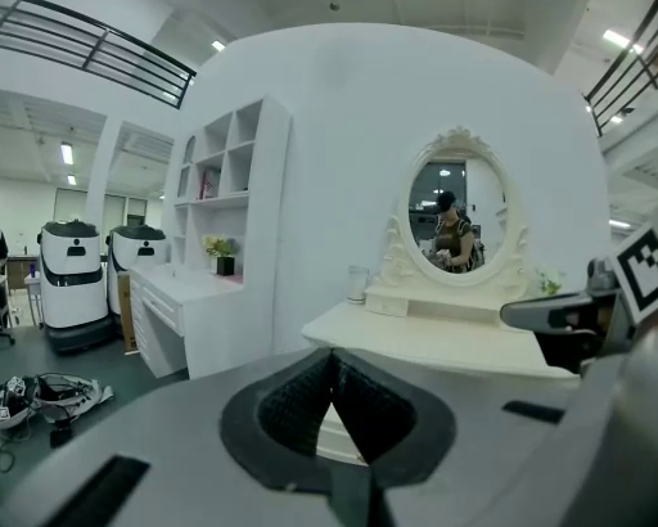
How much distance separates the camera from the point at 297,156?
1.10 m

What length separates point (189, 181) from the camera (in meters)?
1.20

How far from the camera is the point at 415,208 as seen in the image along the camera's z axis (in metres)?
0.83

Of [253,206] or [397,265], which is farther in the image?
[253,206]

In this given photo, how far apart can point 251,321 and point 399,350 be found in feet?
2.80

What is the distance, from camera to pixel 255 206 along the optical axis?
0.97 m

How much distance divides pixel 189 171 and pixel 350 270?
4.638 ft

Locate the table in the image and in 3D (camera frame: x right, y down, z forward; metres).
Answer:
(428,338), at (0.313, 0.241, 0.558)

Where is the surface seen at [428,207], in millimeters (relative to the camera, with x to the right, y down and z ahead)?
(461, -254, 813)

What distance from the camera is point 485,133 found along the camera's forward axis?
652 mm

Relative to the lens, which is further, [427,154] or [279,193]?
[279,193]

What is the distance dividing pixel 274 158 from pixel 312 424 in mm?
1235

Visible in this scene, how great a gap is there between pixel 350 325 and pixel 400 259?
391 mm

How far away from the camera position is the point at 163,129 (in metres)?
1.79

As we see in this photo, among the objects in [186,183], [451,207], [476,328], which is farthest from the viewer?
[186,183]

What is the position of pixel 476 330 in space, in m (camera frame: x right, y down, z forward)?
(0.538, 0.255, 0.598)

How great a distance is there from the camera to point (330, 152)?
1.00 m

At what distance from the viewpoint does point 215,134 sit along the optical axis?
48.62 inches
